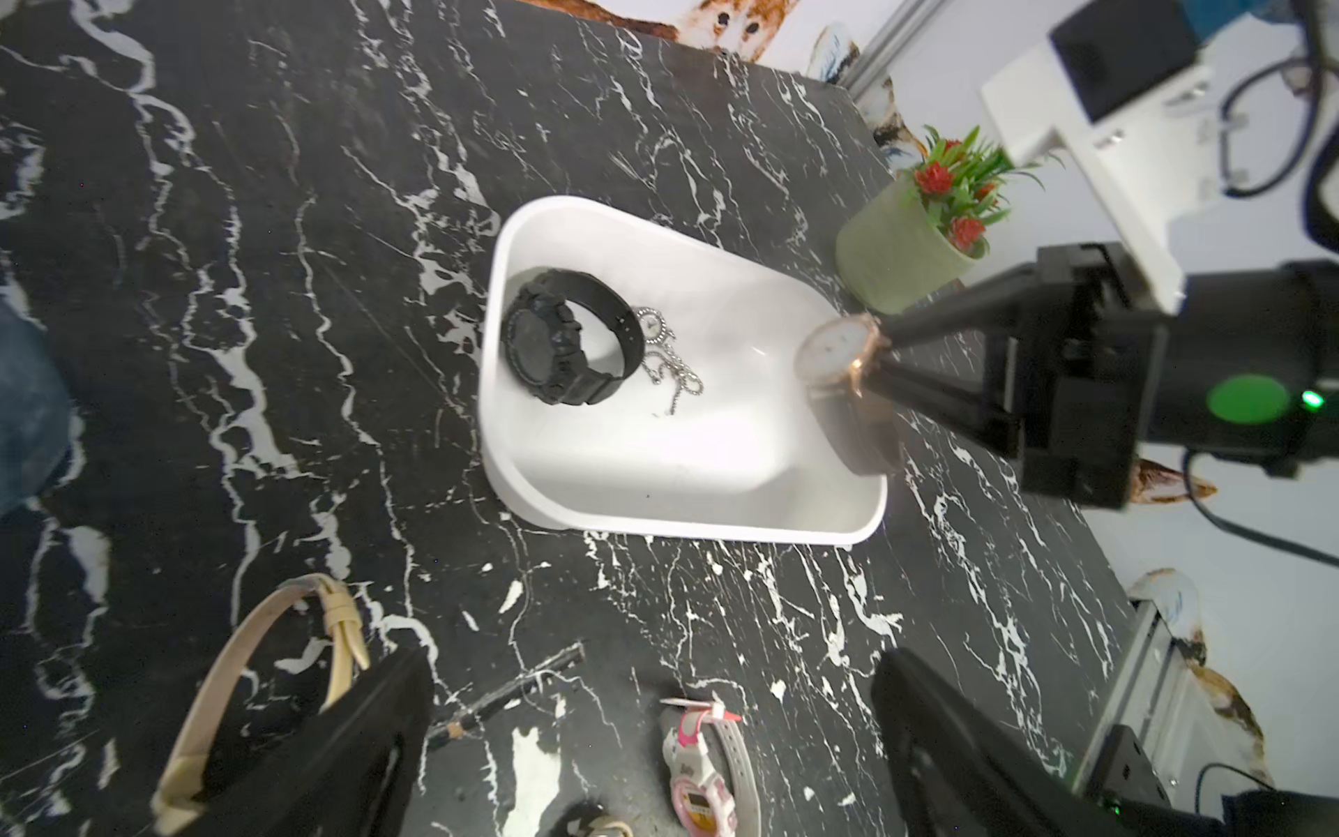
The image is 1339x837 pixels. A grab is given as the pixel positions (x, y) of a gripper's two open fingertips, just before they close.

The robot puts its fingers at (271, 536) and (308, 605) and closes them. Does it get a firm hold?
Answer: No

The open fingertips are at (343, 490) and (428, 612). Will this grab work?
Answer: No

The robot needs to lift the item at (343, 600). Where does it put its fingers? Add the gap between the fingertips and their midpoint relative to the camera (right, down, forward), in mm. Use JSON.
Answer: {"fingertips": [[220, 596], [275, 683]], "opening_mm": 37, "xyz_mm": [-150, 80, 173]}

